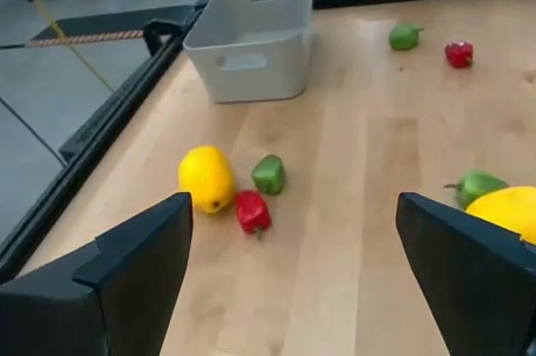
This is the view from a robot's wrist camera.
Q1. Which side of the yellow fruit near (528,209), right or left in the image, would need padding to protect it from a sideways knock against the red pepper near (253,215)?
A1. left

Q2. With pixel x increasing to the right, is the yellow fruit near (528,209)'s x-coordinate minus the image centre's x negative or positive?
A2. positive

